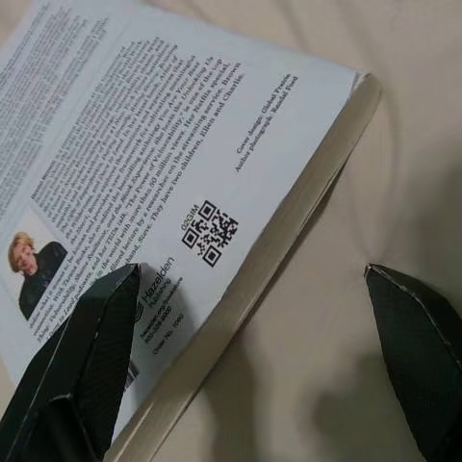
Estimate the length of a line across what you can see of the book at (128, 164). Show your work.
Physical span ≈ 13.0 cm
Endpoints: (0, 355), (219, 29)
Span in pixels = √((219 − 0)² + (355 − 29)²) = 393 px
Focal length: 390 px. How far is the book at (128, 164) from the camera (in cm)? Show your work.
Distance from the camera = focal length × physical span / span in pixels = 390 × 13.0 / 393 = 12.9 cm
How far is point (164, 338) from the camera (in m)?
0.102
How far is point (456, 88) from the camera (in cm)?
10.5
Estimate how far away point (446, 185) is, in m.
0.101
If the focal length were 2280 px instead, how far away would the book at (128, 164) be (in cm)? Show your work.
Distance from the camera = focal length × physical span / span in pixels = 2280 × 13.0 / 393 = 75.4 cm
